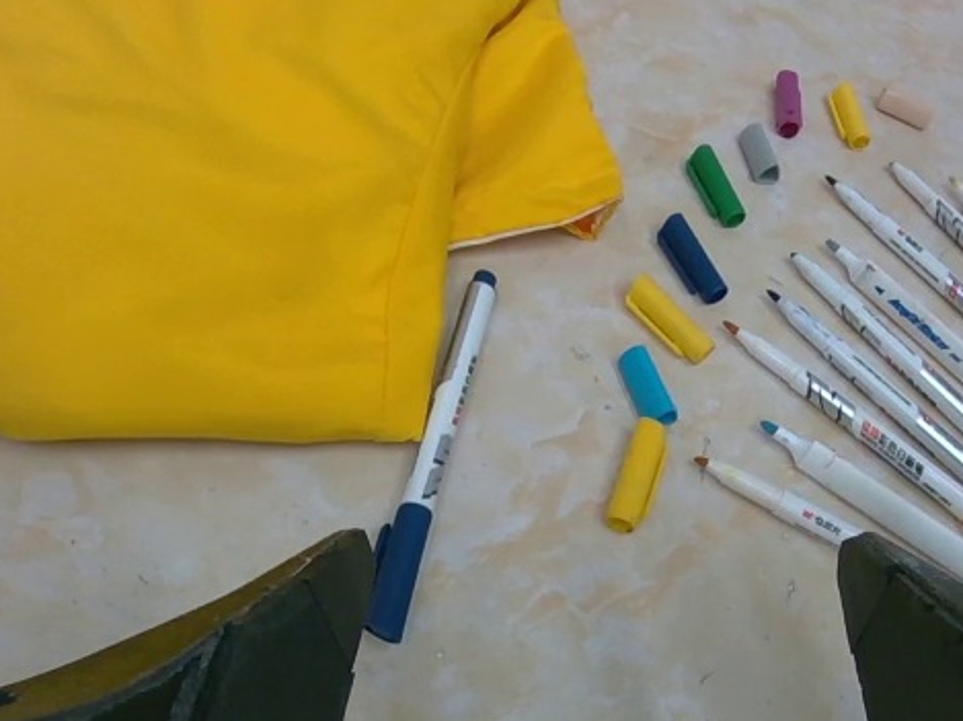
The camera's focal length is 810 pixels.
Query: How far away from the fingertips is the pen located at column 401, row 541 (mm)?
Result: Something like 107 mm.
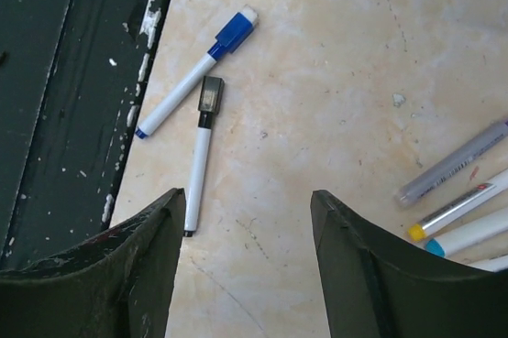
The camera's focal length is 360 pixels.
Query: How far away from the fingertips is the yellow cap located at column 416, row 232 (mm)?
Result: Something like 128 mm.
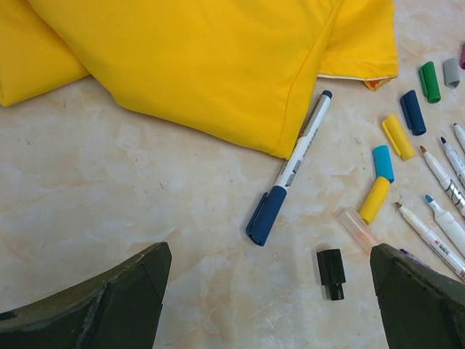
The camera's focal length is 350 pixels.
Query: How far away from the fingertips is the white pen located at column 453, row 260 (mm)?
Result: Something like 191 mm.
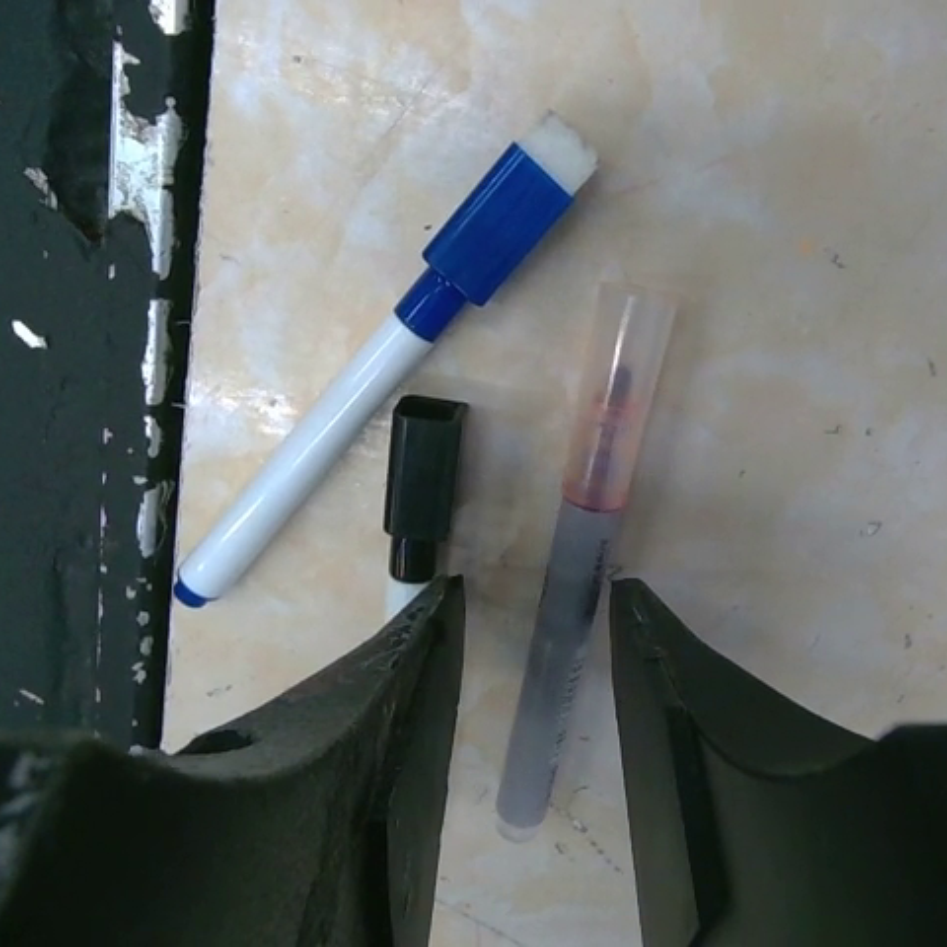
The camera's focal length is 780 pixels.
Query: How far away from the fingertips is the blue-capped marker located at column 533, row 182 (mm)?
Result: Something like 73 mm.
